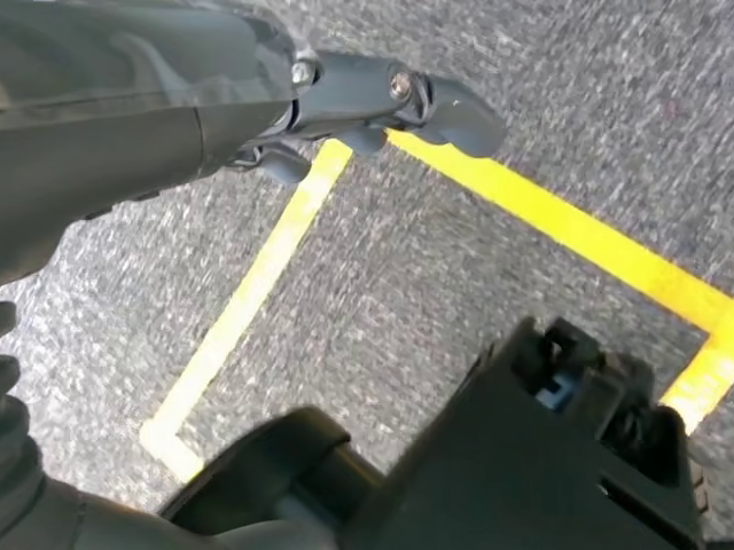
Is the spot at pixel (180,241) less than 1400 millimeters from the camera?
yes

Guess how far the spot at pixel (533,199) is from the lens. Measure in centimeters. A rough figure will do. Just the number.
57

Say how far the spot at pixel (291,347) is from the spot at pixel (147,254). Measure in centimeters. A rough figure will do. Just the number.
25

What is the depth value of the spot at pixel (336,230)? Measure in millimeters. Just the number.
616

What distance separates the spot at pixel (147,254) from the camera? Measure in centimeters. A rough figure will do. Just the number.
67

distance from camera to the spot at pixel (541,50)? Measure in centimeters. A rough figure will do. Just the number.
57

